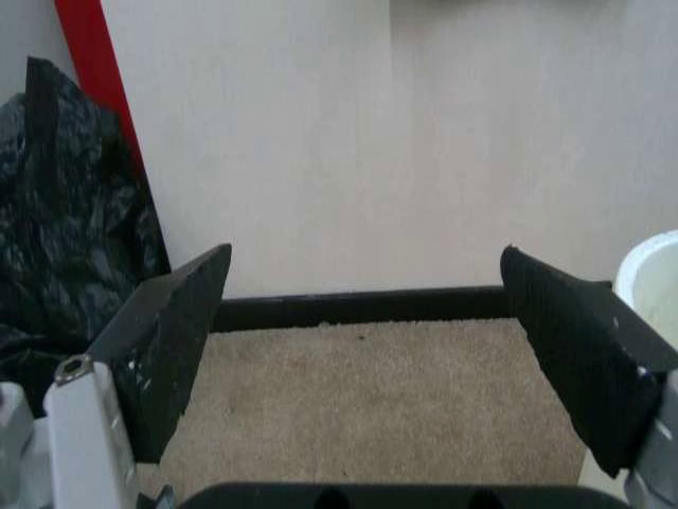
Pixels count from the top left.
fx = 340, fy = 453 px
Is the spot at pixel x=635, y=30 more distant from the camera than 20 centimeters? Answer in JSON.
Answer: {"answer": true}
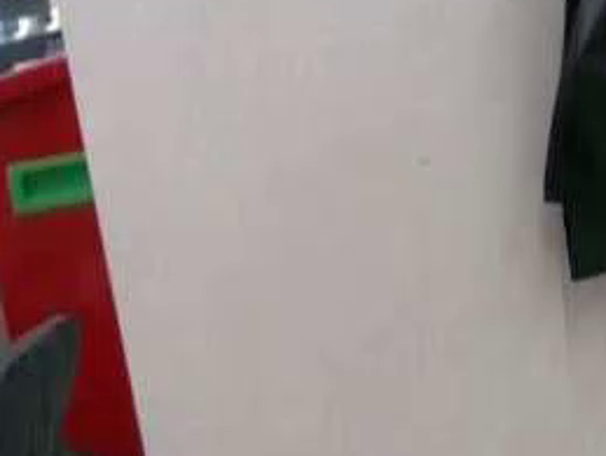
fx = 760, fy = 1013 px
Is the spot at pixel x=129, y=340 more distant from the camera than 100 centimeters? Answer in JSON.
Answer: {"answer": false}
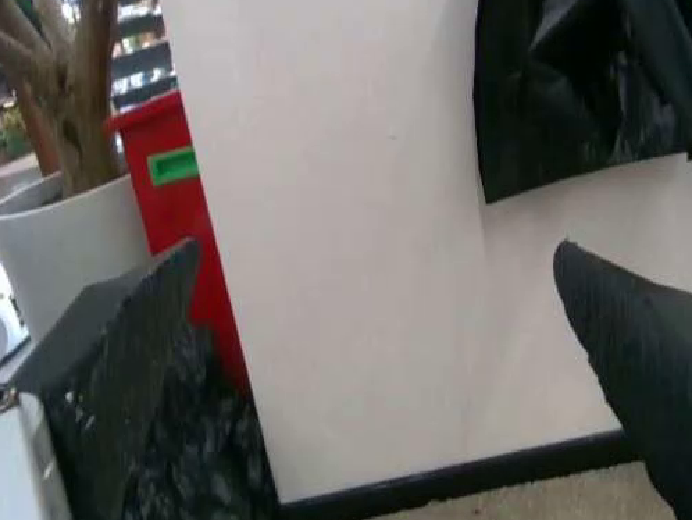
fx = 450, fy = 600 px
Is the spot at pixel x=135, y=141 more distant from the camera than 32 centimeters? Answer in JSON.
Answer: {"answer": true}
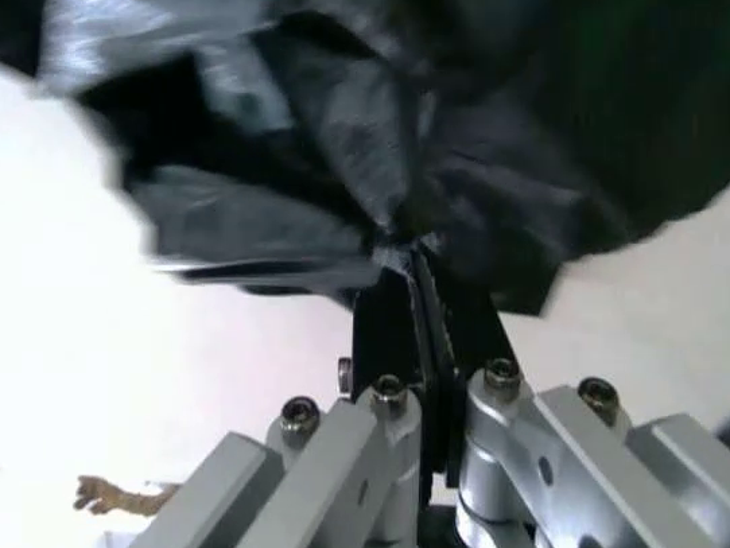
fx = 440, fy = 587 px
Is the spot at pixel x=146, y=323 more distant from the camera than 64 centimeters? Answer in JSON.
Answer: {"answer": false}
